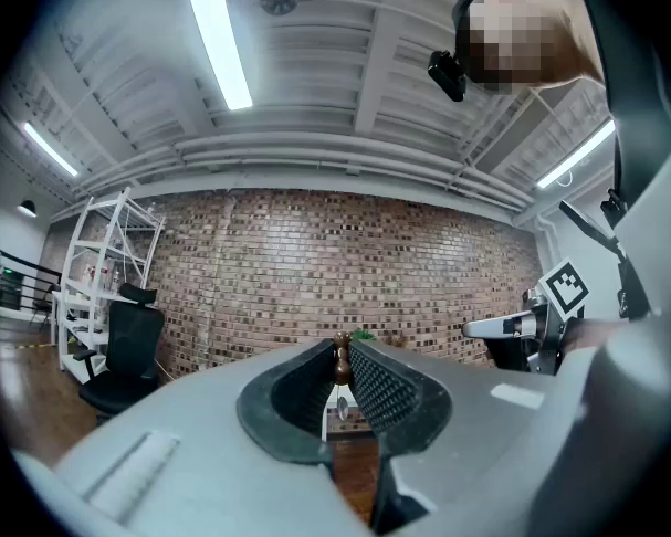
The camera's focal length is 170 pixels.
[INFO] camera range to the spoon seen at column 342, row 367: 0.10 m
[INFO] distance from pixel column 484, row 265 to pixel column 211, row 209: 3.17 m
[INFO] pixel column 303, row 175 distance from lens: 1.65 m
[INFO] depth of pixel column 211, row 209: 1.45 m
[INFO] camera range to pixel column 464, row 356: 1.34 m
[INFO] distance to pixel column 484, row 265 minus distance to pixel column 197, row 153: 0.44 m
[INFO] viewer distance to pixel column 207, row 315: 1.21 m
